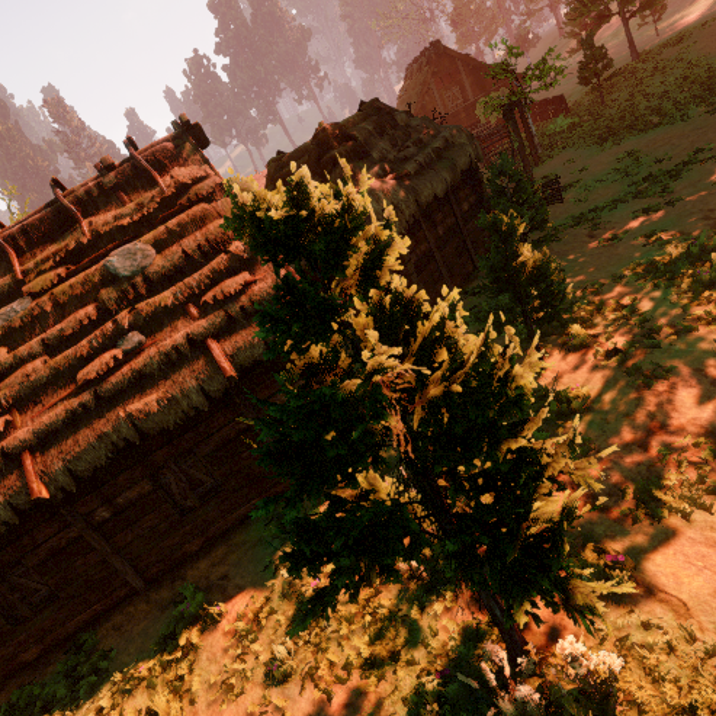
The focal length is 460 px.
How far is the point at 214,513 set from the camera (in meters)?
9.83

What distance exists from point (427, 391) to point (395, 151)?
12410 millimetres

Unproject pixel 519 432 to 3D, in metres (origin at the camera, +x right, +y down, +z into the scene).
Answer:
(1.29, 0.60, 3.91)

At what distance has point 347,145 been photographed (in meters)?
14.0

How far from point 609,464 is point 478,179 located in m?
12.2

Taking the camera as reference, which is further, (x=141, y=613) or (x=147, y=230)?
(x=147, y=230)

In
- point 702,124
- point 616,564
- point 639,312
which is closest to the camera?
point 616,564

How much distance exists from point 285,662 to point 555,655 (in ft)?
12.6

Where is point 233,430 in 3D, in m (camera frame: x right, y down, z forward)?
(-2.65, 1.52, 9.51)

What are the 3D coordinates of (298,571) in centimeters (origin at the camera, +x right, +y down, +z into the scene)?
(-57, 200, 428)

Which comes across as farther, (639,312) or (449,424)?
(639,312)

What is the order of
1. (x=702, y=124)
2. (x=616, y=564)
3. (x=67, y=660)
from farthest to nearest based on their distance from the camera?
(x=702, y=124), (x=67, y=660), (x=616, y=564)

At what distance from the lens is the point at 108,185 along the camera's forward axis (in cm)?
1047

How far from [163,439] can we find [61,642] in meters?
5.08

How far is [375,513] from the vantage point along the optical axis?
15.5ft

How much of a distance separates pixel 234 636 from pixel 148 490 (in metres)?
3.35

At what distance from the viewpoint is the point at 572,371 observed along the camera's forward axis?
10.2 meters

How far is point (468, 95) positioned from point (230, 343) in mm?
32222

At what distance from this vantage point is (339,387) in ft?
12.3

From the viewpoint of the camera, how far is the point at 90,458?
8.24 meters

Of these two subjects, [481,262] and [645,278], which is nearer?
[481,262]

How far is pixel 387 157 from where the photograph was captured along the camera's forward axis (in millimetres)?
14431

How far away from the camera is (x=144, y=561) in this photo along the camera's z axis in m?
9.51
